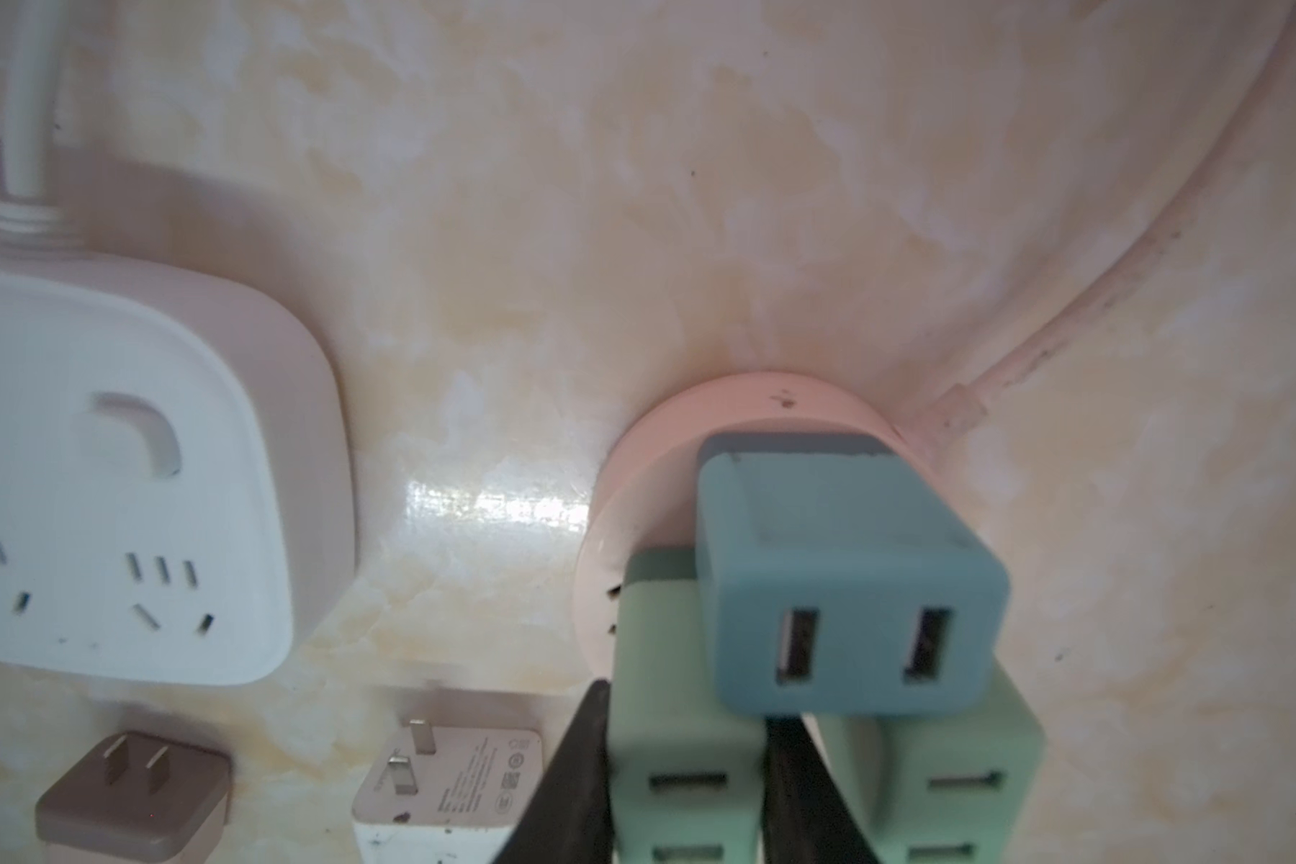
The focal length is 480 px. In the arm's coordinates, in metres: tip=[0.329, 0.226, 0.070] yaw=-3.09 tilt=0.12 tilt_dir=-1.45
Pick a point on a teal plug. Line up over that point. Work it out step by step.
Teal plug: at (846, 538)
Going straight down, the gripper lands at: (681, 710)
Error right in the image ≈ 0.023 m
Error up in the image ≈ 0.043 m
Image right, in the arm's axes = (cos(yaw), sin(yaw)) = (cos(-3.09), sin(-3.09)) = (-0.999, -0.052)
Image up, in the arm's axes = (-sin(yaw), cos(yaw)) = (0.052, -0.999)
Move = error right * image right + error up * image up = 0.023 * (-0.999, -0.052) + 0.043 * (0.052, -0.999) = (-0.021, -0.044) m
Goal = tip + move = (0.329, 0.226) + (-0.021, -0.044) = (0.308, 0.182) m
Distance to move = sqrt((-0.021)^2 + (-0.044)^2) = 0.049 m
Lined up before the move (within 0.02 m)? 0.049 >= 0.02, so no
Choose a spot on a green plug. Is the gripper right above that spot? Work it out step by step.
Green plug: at (658, 642)
Going straight down, the gripper lands at: (681, 710)
Error right in the image ≈ -0.004 m
Error up in the image ≈ 0.016 m
Image right, in the arm's axes = (cos(yaw), sin(yaw)) = (cos(-3.09), sin(-3.09)) = (-0.999, -0.052)
Image up, in the arm's axes = (-sin(yaw), cos(yaw)) = (0.052, -0.999)
Move = error right * image right + error up * image up = -0.004 * (-0.999, -0.052) + 0.016 * (0.052, -0.999) = (0.005, -0.016) m
Goal = tip + move = (0.329, 0.226) + (0.005, -0.016) = (0.334, 0.210) m
Distance to move = sqrt(0.005^2 + (-0.016)^2) = 0.017 m
Lined up (within 0.02 m)? 0.017 < 0.02, so yes
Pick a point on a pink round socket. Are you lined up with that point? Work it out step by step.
Pink round socket: at (651, 479)
Going straight down, the gripper lands at: (681, 710)
Error right in the image ≈ -0.007 m
Error up in the image ≈ 0.033 m
Image right, in the arm's axes = (cos(yaw), sin(yaw)) = (cos(-3.09), sin(-3.09)) = (-0.999, -0.052)
Image up, in the arm's axes = (-sin(yaw), cos(yaw)) = (0.052, -0.999)
Move = error right * image right + error up * image up = -0.007 * (-0.999, -0.052) + 0.033 * (0.052, -0.999) = (0.009, -0.033) m
Goal = tip + move = (0.329, 0.226) + (0.009, -0.033) = (0.338, 0.193) m
Distance to move = sqrt(0.009^2 + (-0.033)^2) = 0.034 m
Lined up (within 0.02 m)? 0.034 >= 0.02, so no
